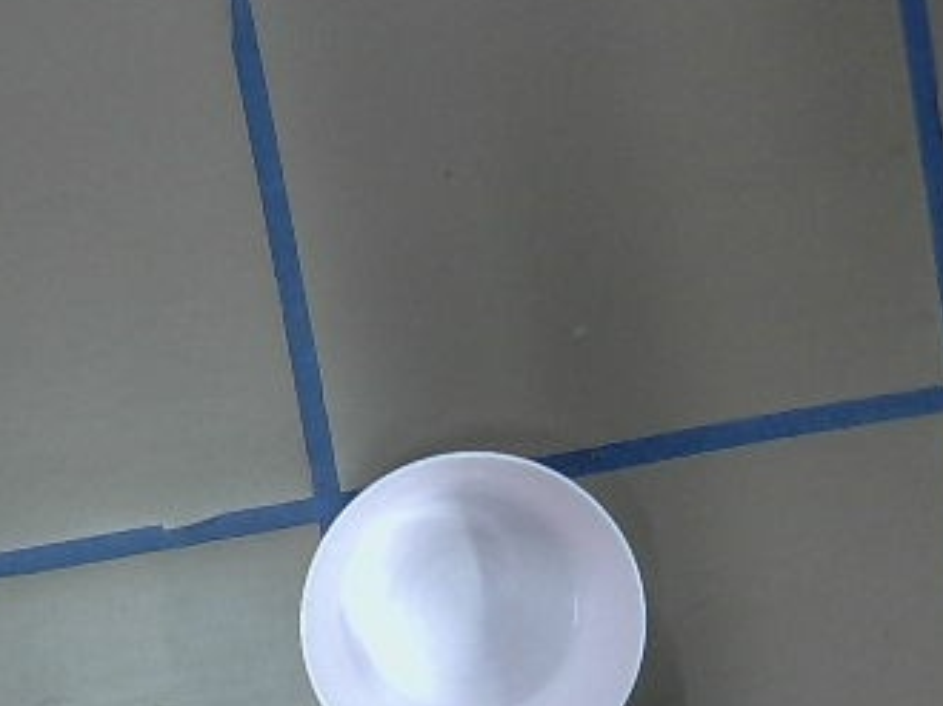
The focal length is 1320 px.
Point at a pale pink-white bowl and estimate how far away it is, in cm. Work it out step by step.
Pixel: (475, 615)
Edges: (298, 623), (647, 623)
Span in pixels = 647 - 298 = 349 px
Real span ~ 12.3 cm
Distance = focal length * real span / span in pixels = 1320 * 12.3 / 349 = 46.5 cm
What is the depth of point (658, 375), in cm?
49.5
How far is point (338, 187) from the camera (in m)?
0.492
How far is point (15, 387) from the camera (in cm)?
50.2
